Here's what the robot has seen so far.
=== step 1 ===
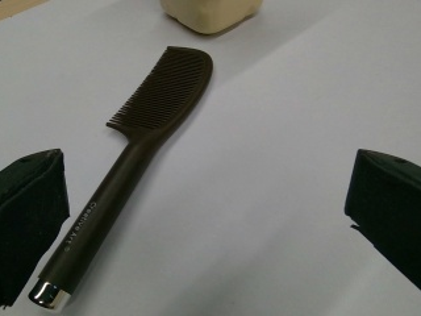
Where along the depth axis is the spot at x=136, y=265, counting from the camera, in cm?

14.6

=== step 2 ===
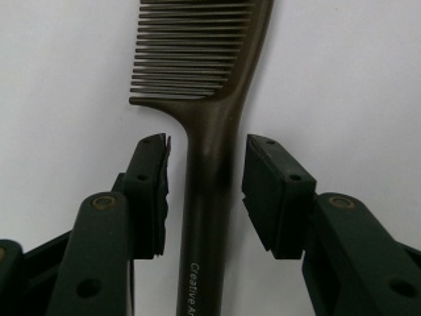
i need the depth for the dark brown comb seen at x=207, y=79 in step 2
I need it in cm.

9.6

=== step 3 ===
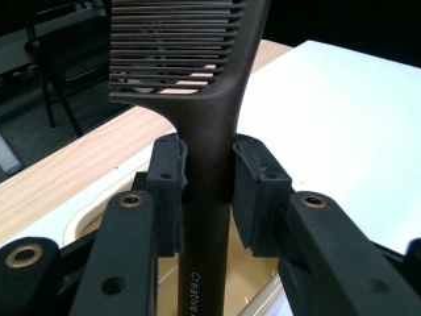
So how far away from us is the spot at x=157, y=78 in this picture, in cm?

9.0

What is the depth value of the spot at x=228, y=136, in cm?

9.3

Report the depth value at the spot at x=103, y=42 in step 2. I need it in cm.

11.5

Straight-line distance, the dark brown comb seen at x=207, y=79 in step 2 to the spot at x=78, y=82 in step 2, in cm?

6.0

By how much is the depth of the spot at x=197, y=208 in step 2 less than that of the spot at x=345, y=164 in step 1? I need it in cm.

8.8

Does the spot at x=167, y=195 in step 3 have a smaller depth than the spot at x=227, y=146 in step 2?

Yes.

